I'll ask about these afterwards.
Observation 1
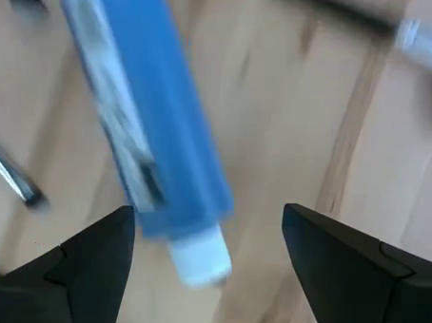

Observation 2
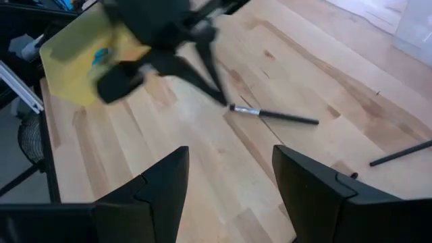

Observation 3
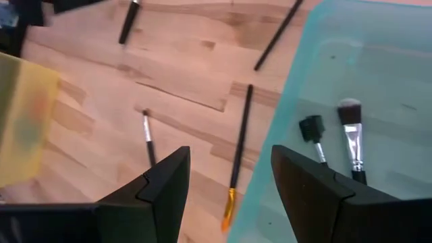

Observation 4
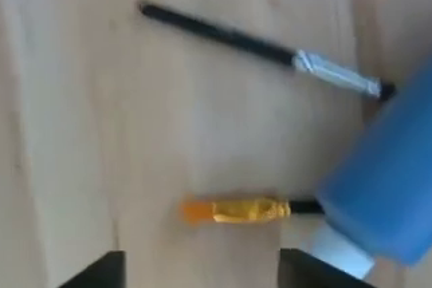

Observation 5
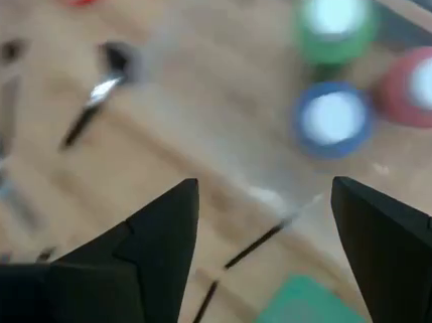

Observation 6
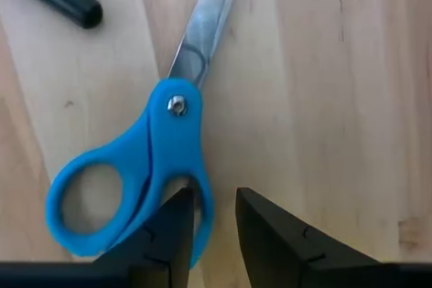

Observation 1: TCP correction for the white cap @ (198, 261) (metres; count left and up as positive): [0.005, -0.033]
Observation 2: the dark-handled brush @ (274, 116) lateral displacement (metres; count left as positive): -0.078
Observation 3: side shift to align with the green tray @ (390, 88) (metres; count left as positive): -0.162
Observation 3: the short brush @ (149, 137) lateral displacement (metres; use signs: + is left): 0.111
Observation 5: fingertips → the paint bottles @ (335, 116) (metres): 0.086
